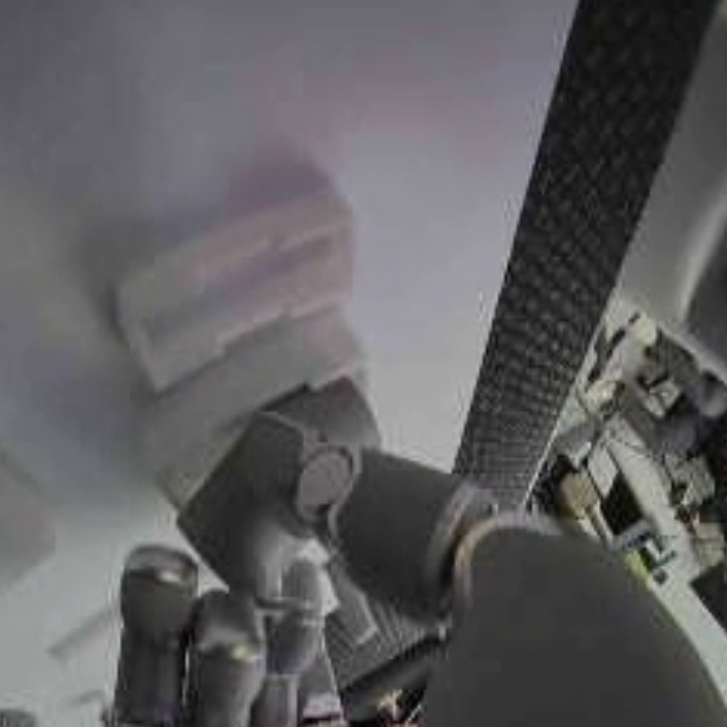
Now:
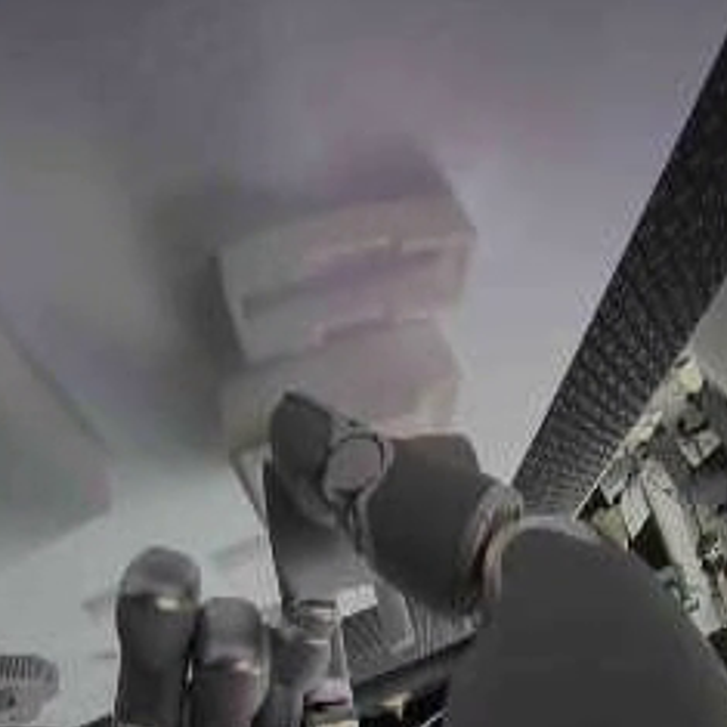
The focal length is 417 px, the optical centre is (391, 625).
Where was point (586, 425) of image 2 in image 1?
[521, 387]
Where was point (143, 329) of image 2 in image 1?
[59, 373]
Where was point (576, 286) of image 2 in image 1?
[481, 248]
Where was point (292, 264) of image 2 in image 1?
[184, 284]
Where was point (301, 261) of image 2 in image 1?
[193, 279]
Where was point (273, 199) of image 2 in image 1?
[158, 228]
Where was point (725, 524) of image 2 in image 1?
[695, 469]
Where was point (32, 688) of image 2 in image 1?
out of view
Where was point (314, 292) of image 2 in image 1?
[209, 306]
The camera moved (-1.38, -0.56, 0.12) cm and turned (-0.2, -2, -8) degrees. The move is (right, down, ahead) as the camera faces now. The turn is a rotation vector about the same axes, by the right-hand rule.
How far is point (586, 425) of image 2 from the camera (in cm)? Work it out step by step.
Match in image 1: (521, 387)
Lens distortion: too large to triangulate
Depth ≈ 21.0 cm
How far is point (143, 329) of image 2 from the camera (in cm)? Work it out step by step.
Match in image 1: (59, 373)
Lens distortion: too large to triangulate
Depth ≈ 7.6 cm
